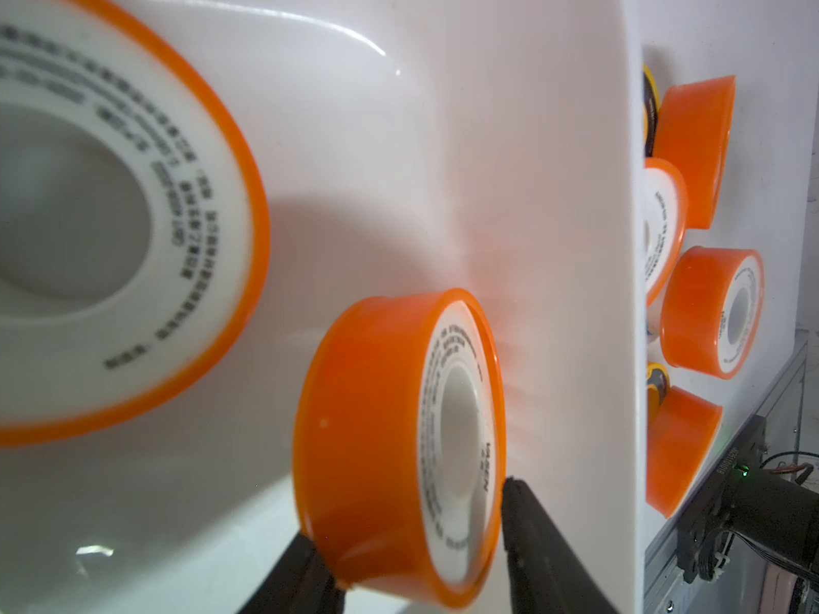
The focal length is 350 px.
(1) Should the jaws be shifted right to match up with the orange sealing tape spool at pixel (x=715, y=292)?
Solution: Yes.
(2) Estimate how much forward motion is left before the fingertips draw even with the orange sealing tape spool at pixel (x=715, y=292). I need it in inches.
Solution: About 3.8 in.
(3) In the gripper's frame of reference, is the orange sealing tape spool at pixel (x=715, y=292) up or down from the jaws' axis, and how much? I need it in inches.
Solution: Up by 0.5 in.
